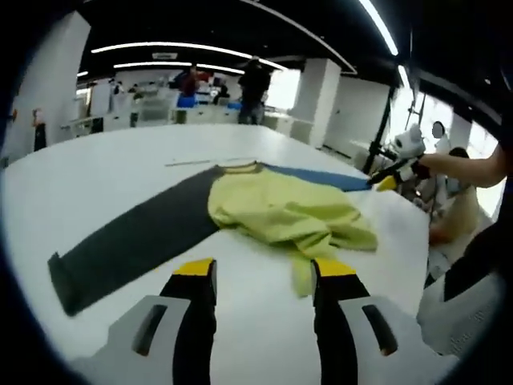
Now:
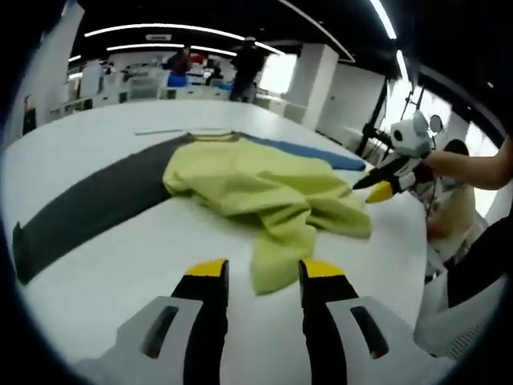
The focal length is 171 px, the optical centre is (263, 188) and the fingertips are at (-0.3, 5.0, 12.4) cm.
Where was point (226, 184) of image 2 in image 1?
[268, 217]
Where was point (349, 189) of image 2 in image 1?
[359, 214]
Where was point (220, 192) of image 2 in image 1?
[264, 225]
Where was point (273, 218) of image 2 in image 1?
[305, 242]
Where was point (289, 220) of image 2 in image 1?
[316, 243]
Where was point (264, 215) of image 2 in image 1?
[297, 241]
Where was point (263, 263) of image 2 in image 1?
[300, 277]
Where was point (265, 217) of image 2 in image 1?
[299, 242]
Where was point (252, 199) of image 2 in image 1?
[289, 229]
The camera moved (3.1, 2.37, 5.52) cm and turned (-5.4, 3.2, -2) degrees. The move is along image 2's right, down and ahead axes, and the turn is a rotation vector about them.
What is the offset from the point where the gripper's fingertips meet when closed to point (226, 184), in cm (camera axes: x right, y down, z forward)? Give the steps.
In image 1: (268, 217)
Lens distortion: small
Without the rotation = (268, 217) rotated by (5.4, -3.2, 2) degrees = (258, 201)
Disparity in x = 258 − 226 = 32 px
Pixels from centre = 258 − 263 = -5 px
Depth = (focal length × move right − pixels from centre × move ahead) ÷ disparity = (171 × 3.1 − (-5) × 5.52) ÷ 32 = (530.1 − (-27.6)) ÷ 32 = 557.7 ÷ 32 = 17.4 cm
Right of the camera ≈ -3.9 cm
Down from the camera ≈ -0.5 cm
Offset = (right, down, depth) − fingertips = (-3.9, -0.5, 17.4) − (-0.3, 5.0, 12.4) = (-3.6, -5.5, 5.0) cm
Between the fingers? no
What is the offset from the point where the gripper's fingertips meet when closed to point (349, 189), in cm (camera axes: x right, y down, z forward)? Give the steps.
In image 1: (359, 214)
Lens distortion: too large to triangulate
Depth by eye ≈ 22.2 cm
Right of the camera ≈ 12.2 cm
Down from the camera ≈ 0.1 cm
Offset = (right, down, depth) − fingertips = (12.2, 0.1, 22.2) − (-0.3, 5.0, 12.4) = (12.5, -4.9, 9.8) cm
Between the fingers? no
